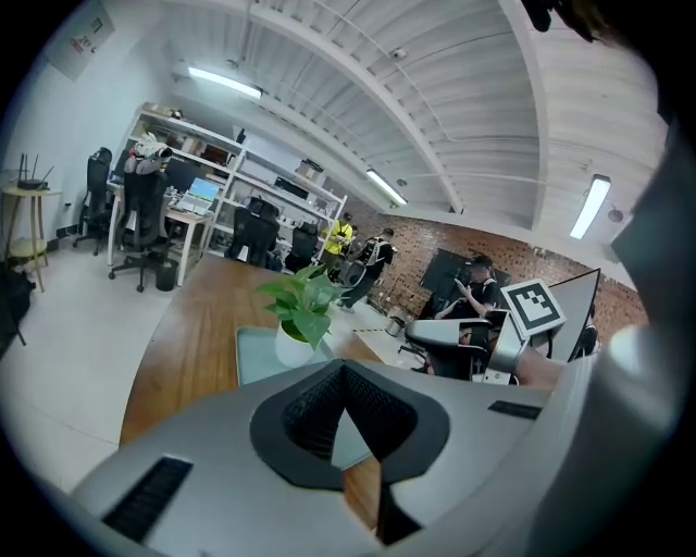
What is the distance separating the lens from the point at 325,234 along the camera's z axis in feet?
10.95

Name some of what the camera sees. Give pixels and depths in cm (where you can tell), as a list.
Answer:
- flower (298, 313)
- tray (251, 354): 31.1 cm

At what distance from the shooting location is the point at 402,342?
9.417 ft

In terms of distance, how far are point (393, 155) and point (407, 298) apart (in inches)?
116.93

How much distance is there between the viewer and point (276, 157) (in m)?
4.29

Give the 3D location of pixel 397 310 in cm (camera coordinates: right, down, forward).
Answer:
(102.4, 68.3, 310.5)

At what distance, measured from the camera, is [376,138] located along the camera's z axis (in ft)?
7.64

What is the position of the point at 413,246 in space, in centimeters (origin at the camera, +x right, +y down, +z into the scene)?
(167.1, -72.2, 380.6)

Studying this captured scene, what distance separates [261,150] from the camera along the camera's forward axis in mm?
4042

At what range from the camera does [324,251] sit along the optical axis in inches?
135.99

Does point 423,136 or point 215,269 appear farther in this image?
point 423,136

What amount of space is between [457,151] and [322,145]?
263.3 cm

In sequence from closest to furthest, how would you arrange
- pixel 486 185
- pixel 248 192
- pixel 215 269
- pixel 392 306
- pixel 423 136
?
pixel 215 269 → pixel 423 136 → pixel 486 185 → pixel 248 192 → pixel 392 306

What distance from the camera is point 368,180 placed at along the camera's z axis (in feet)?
12.11

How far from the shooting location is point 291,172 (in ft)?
8.18

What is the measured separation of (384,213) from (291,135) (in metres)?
3.33

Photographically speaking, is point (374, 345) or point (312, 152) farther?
point (312, 152)

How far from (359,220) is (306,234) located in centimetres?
344.4
